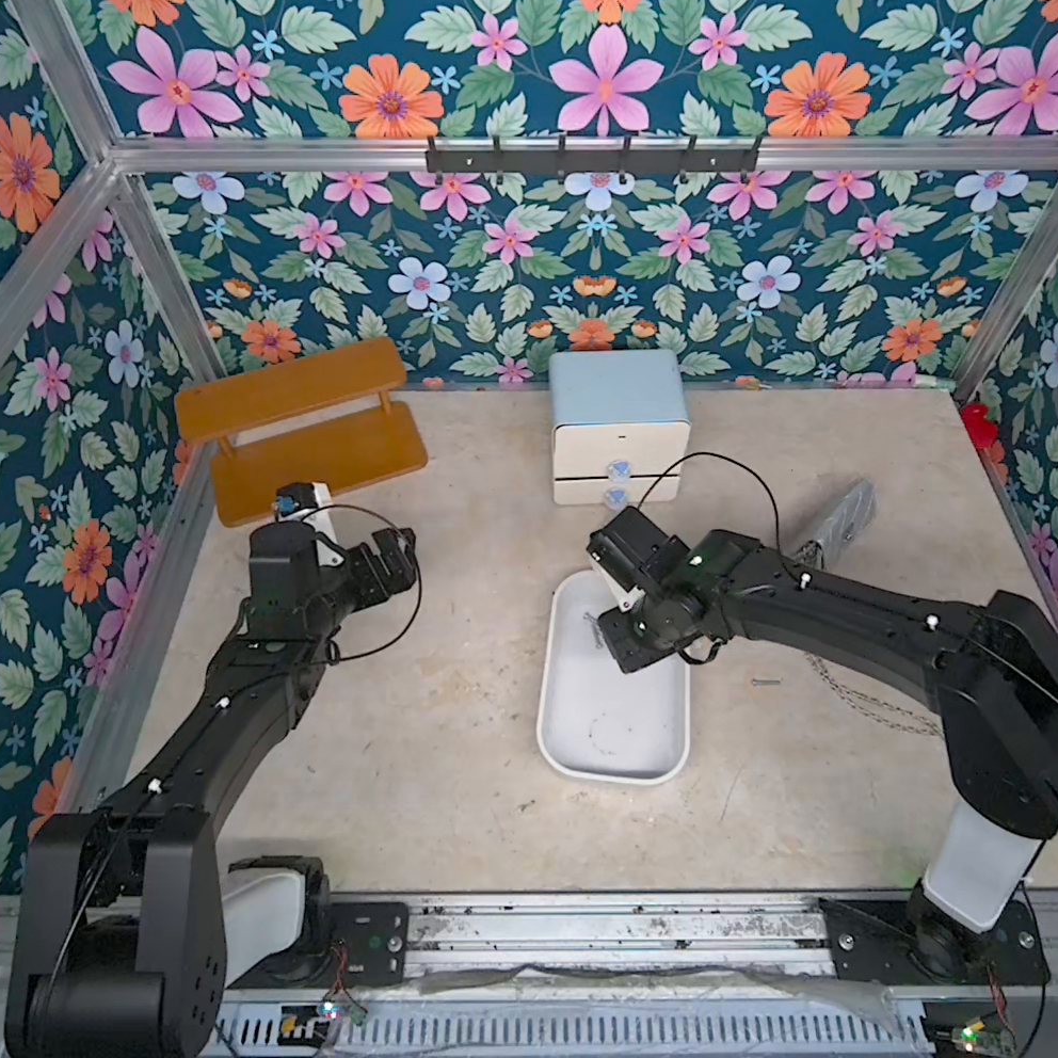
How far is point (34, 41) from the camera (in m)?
0.830
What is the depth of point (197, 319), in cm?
116.2
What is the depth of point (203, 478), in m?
1.141
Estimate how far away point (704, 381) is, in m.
1.254
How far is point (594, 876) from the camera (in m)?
0.796
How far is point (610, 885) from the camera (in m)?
0.789
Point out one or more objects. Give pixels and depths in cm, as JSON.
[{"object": "orange wooden shelf", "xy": [386, 442], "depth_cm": 116.1}, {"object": "black hook rail", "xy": [497, 159], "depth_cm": 93.3}, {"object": "red strawberry toy", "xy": [982, 431], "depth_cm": 119.5}]
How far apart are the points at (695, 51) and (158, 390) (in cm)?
84.0
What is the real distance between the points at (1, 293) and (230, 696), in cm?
49.8
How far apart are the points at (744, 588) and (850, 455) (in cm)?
62.2
